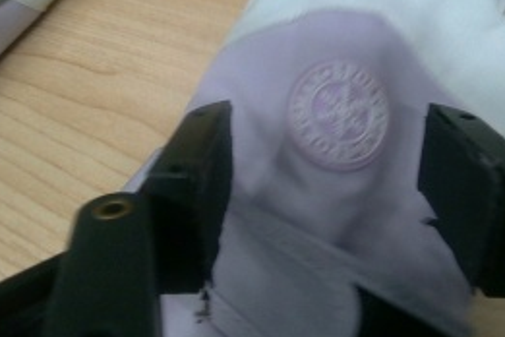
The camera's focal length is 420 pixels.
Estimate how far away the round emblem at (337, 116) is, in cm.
11.7
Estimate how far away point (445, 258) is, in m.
0.09
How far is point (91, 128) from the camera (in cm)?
16.7
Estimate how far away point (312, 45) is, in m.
0.12
